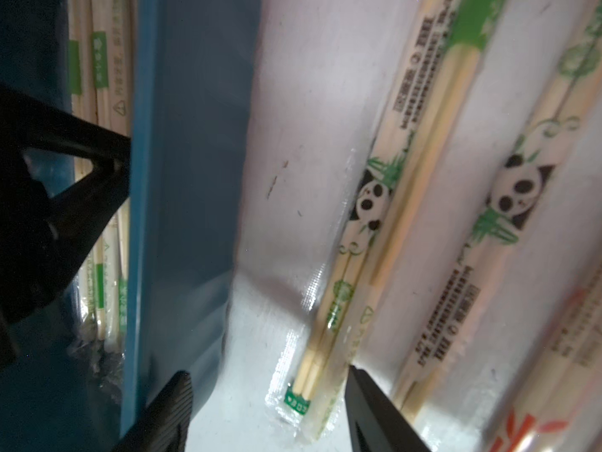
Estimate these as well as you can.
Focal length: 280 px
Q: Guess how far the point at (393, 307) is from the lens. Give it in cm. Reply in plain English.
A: The camera sees the point at (393, 307) at a depth of 11.0 centimeters.
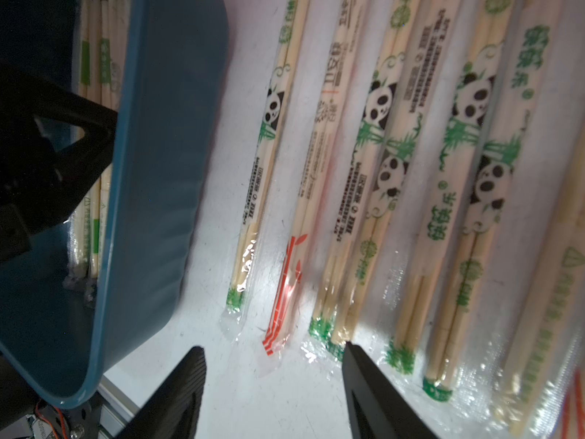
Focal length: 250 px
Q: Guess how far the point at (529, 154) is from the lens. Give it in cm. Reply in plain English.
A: The camera sees the point at (529, 154) at a depth of 9.8 centimeters.
